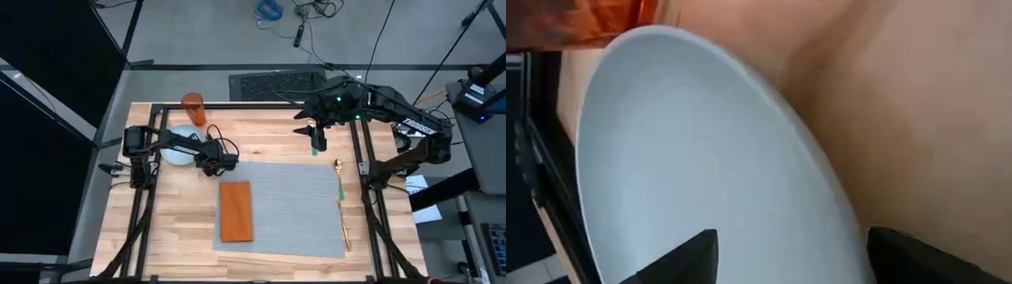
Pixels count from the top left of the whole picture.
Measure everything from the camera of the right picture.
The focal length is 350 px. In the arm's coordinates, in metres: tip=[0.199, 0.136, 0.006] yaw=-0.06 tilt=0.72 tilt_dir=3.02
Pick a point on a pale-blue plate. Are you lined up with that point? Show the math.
Pale-blue plate: pixel (708, 191)
Spot straight below the gripper: (824, 227)
Offset right in the picture ~ -0.067 m
Offset up in the picture ~ -0.002 m
Picture right, in the arm's axes = (cos(yaw), sin(yaw)) = (cos(-0.06), sin(-0.06)) = (0.998, -0.060)
Picture up, in the arm's axes = (-sin(yaw), cos(yaw)) = (0.060, 0.998)
Move = offset right * picture right + offset up * picture up = -0.067 * (0.998, -0.060) + (-0.002) * (0.060, 0.998) = (-0.067, 0.002) m
New position = tip + move = (0.199, 0.136) + (-0.067, 0.002) = (0.132, 0.138) m
Length of the move = sqrt((-0.067)**2 + 0.002**2) = 0.067 m
Lined up (within 0.02 m)? 0.067 >= 0.02, so no
